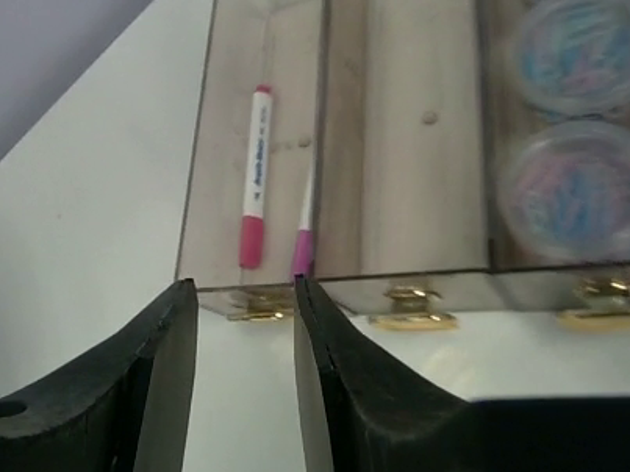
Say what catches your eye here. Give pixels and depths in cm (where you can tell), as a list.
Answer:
- joined clear containers [205, 116]
- pink-tipped white pen [254, 178]: 37.1 cm

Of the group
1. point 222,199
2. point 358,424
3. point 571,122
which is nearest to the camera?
point 358,424

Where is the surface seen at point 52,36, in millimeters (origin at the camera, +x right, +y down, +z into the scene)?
(-223, -169, 502)

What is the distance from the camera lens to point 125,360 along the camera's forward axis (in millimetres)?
93

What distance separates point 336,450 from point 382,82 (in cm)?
32.4

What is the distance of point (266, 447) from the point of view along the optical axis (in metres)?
0.32

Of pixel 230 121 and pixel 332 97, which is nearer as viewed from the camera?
pixel 332 97

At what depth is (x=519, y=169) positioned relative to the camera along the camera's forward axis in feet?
0.87

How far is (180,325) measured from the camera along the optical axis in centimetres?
12.2

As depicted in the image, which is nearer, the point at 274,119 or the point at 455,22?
the point at 455,22

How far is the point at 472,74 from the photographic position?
34.2 cm

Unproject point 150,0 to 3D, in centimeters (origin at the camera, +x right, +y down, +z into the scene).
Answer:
(-14.5, -20.8, 52.9)

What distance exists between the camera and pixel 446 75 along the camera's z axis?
349mm

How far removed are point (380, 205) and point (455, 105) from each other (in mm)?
68

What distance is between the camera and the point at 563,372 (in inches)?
10.91

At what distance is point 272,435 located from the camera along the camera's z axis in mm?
325

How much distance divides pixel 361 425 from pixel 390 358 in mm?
33
